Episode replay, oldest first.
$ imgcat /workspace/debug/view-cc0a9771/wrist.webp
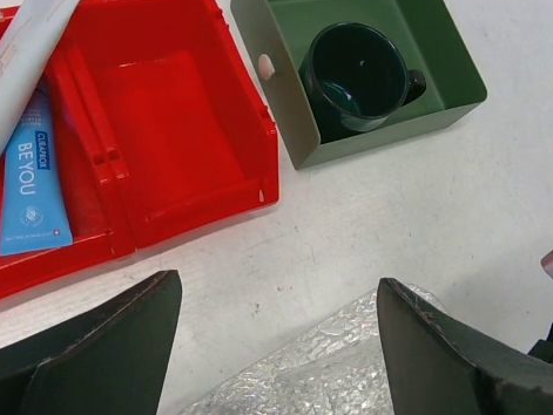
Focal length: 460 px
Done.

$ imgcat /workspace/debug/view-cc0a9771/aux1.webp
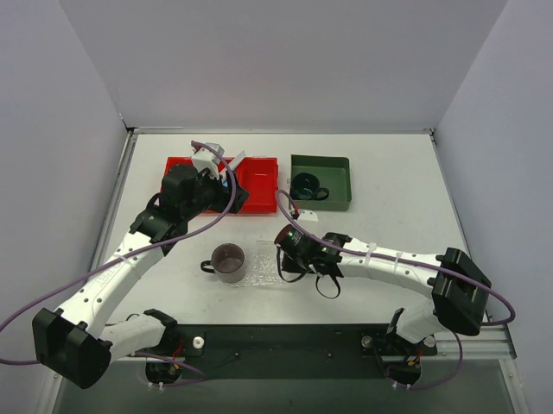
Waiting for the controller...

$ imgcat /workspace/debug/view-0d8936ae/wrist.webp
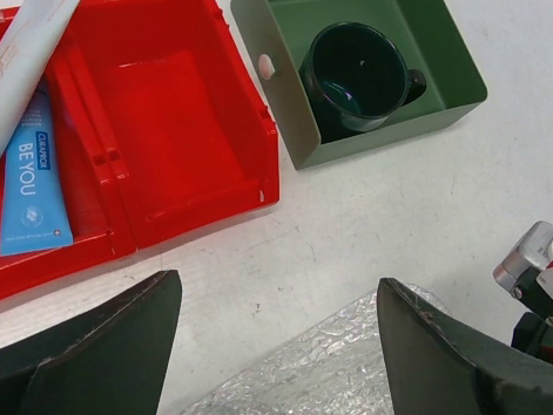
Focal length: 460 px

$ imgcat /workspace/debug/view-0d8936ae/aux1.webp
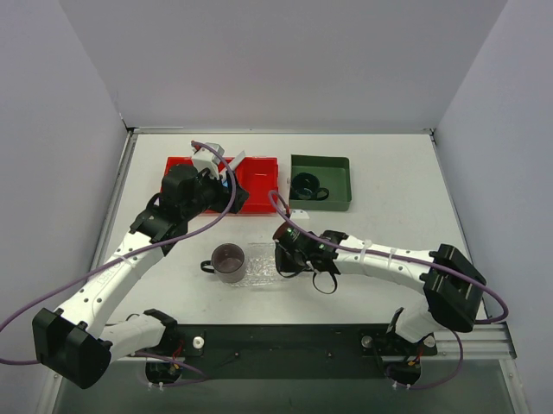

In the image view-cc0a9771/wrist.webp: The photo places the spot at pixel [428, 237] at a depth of 0.445 m.
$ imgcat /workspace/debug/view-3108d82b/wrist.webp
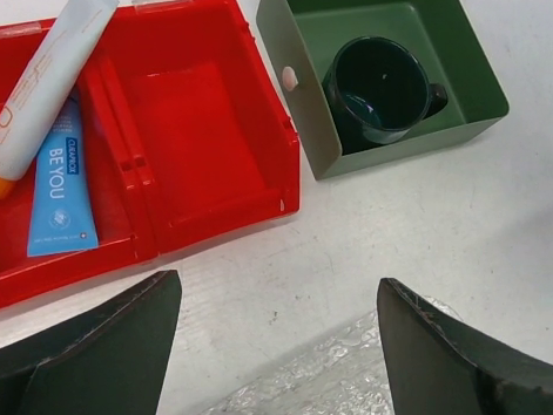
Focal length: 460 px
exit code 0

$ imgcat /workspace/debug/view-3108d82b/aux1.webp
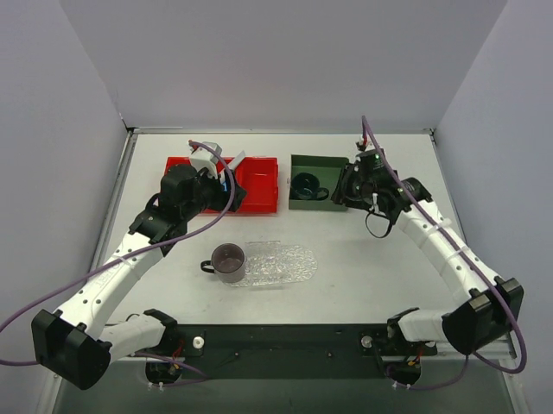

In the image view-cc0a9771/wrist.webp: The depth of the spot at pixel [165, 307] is 0.134 m.
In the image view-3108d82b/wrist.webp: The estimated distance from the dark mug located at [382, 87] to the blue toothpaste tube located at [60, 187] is 0.286 m.
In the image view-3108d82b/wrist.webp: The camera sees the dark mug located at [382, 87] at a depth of 0.427 m.
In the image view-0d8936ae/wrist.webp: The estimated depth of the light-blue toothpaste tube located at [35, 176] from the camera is 0.327 m.
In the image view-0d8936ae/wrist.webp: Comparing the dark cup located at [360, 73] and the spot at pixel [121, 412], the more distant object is the dark cup located at [360, 73].
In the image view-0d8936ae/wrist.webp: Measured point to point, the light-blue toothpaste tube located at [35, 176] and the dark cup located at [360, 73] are 0.281 m apart.
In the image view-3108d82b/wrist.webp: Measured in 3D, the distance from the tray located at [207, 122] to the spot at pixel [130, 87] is 0.072 m.
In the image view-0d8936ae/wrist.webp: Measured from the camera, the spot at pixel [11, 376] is 0.067 m away.
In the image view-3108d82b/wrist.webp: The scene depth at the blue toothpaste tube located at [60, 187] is 0.335 m.
